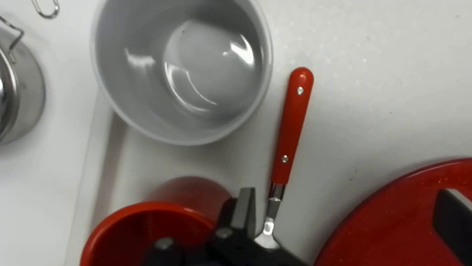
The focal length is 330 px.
Estimate the real-world distance between the red plate at (385, 241) and the white tray at (439, 88). Measure in inches. Round it.
Between the red plate at (385, 241) and the white tray at (439, 88), the distance is 5 inches.
wondering how long the red handle at (300, 88) is
Measure in inches. Round it.
The maximum extent of the red handle at (300, 88) is roughly 3 inches.
